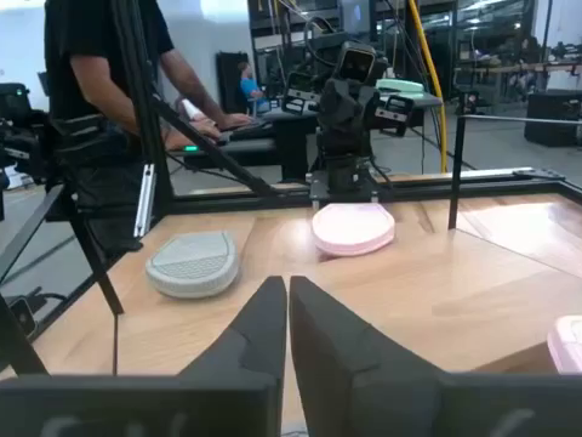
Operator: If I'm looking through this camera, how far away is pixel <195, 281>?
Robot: 38.2 cm
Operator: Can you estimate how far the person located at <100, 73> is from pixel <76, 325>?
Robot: 68.4 cm
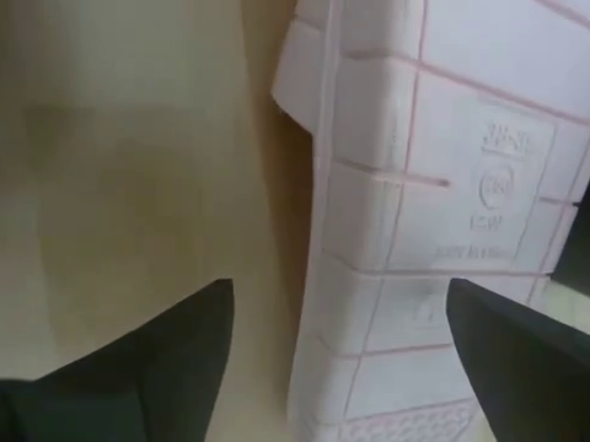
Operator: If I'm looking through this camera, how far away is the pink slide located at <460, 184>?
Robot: 10.7 cm
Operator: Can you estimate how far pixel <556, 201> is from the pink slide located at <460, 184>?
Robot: 3.9 cm
